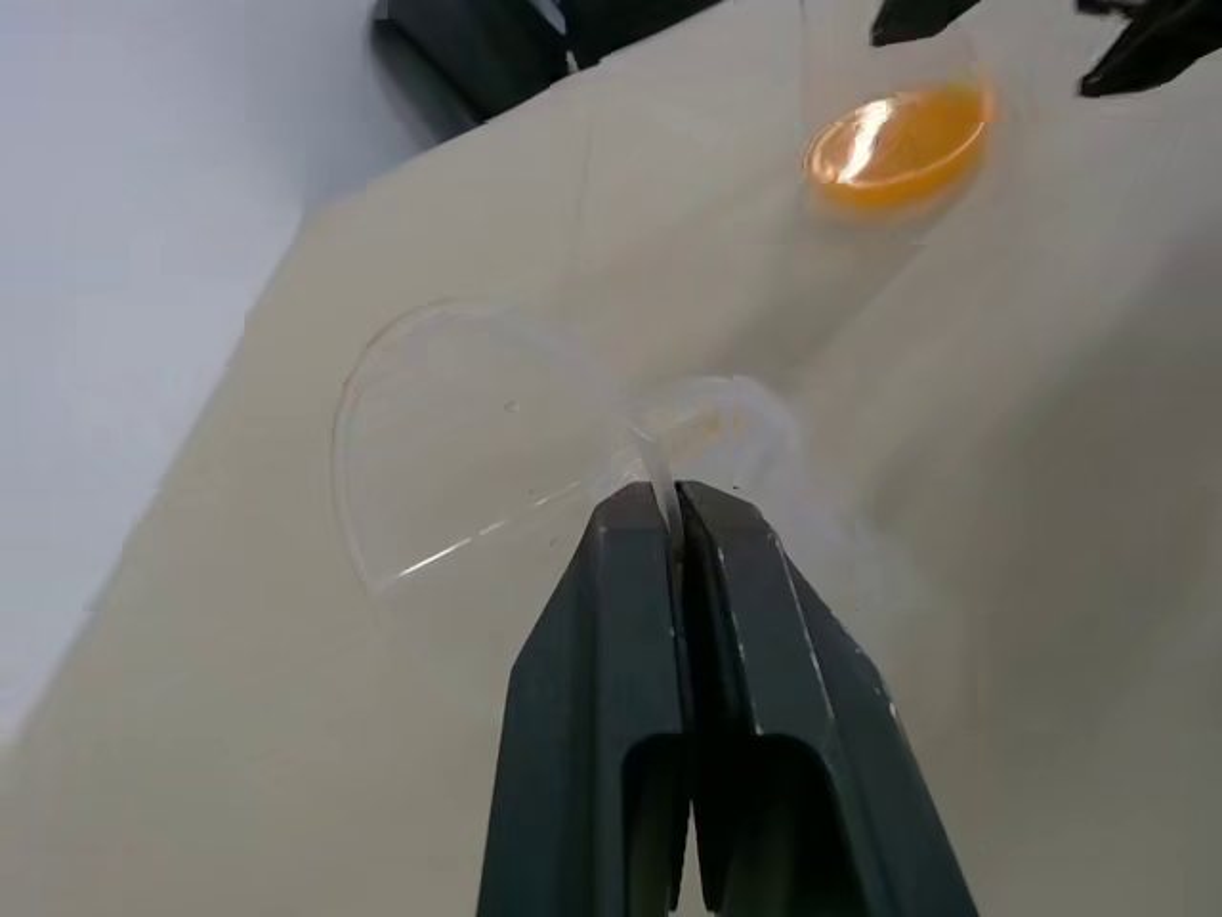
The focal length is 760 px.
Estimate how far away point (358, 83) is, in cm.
91.0
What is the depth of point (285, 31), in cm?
85.5
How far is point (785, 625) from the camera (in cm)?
6.6
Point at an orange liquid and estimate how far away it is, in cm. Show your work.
Position in the image: (898, 146)
Opposite edges: (806, 175), (984, 130)
Span in pixels = sqrt((984 - 806)^2 + (175 - 130)^2) = 184 px
True span: about 9.1 cm
Depth = focal length * true span / span in pixels = 760 * 9.1 / 184 = 37.6 cm
